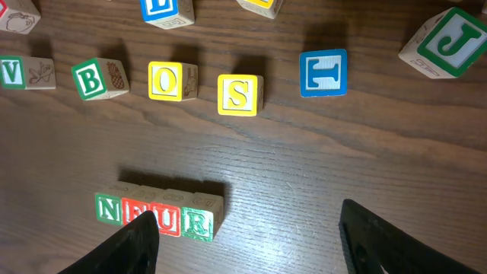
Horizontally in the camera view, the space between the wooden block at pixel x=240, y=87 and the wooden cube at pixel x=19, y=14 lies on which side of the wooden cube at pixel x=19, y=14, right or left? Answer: right
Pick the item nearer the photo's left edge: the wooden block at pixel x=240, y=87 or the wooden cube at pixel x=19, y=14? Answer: the wooden cube
